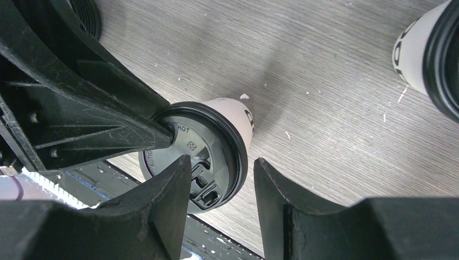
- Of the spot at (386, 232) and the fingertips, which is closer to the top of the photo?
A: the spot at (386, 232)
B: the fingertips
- B
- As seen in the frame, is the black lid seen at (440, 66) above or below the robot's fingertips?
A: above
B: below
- A
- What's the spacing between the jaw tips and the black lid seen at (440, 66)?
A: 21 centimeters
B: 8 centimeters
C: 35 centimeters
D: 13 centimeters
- D
